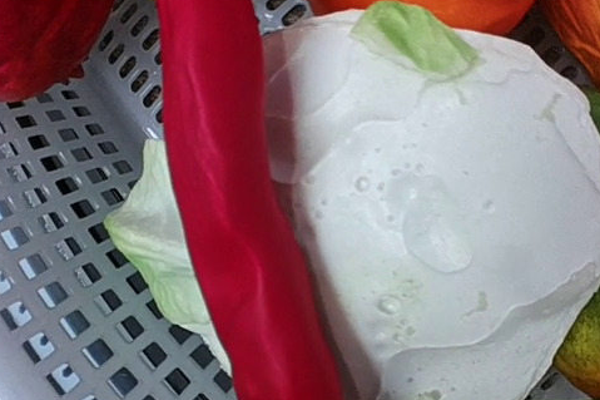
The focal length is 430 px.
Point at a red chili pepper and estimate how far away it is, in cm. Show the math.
Position in the image: (249, 263)
Endpoints: (189, 250), (289, 225)
Size in the image = sqrt((289 - 189)**2 + (250 - 225)**2) = 103 px
Real size ~ 1.6 cm
Distance from the camera = focal length * real size / size in the image = 430 * 1.6 / 103 = 6.7 cm
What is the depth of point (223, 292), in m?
0.065
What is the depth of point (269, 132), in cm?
7.7
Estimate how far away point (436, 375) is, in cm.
8.3
